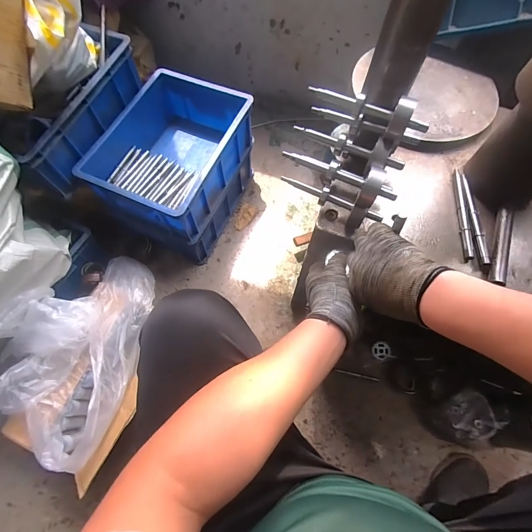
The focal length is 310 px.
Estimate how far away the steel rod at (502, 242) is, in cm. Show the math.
Endpoints: (506, 208), (496, 284)
Actual size ~ 11.3 cm
Apparent size = sqrt((506 - 496)**2 + (284 - 208)**2) = 77 px
Depth = focal length * actual size / apparent size = 310 * 11.3 / 77 = 45.5 cm
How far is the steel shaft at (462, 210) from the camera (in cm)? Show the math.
Endpoints: (455, 168), (469, 260)
Actual size ~ 14.7 cm
Apparent size = sqrt((469 - 455)**2 + (260 - 168)**2) = 93 px
Depth = focal length * actual size / apparent size = 310 * 14.7 / 93 = 49.0 cm
